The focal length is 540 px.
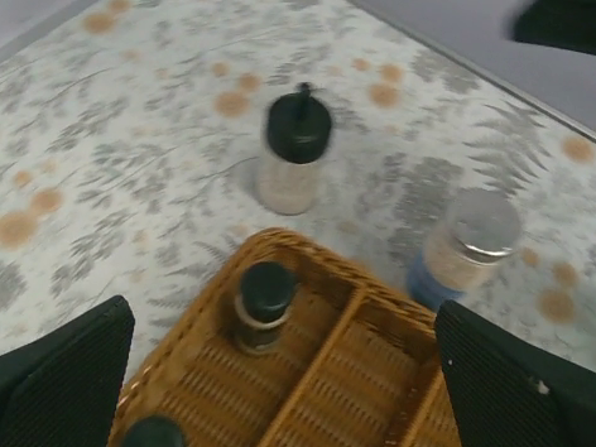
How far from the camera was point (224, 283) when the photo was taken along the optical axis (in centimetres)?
44.4

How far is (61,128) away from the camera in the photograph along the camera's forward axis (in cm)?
57.5

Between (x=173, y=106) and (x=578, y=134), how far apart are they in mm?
486

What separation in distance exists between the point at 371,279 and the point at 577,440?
381mm

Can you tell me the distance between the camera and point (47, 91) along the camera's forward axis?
0.600 metres

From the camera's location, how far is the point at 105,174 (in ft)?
1.814

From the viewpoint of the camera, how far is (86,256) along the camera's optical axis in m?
0.505

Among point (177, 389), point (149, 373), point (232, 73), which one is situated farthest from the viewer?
point (232, 73)

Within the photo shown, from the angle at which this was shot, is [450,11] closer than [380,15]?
Yes

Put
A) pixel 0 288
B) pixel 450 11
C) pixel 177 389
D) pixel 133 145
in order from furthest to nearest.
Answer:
pixel 450 11, pixel 133 145, pixel 0 288, pixel 177 389

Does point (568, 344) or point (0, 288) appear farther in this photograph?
point (568, 344)

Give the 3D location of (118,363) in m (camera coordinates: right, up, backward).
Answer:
(-0.045, -0.035, -0.133)

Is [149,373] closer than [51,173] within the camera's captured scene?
Yes

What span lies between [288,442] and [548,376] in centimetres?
38.1

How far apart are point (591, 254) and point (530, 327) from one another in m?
0.121

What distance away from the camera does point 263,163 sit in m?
0.513

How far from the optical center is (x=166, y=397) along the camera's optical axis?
43.9cm

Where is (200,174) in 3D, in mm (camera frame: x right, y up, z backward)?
(-102, 50, -567)

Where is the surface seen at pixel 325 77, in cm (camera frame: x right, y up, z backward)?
(3.2, 17.5, -65.9)

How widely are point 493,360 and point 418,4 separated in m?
0.744

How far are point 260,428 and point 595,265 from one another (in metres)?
0.386

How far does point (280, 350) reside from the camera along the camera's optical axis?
1.548 feet

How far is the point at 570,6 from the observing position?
10.79 inches
